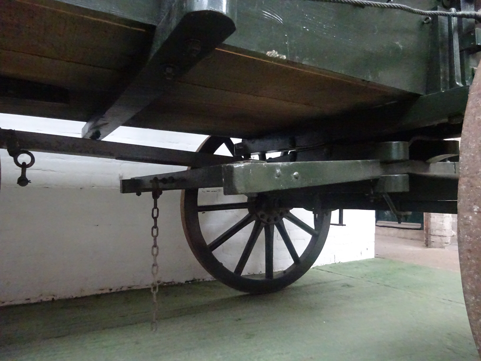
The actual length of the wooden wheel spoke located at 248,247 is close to 0.33 metres.
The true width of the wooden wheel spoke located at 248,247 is 0.04 metres.
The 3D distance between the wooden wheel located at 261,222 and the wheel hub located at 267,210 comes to 0.09 metres.
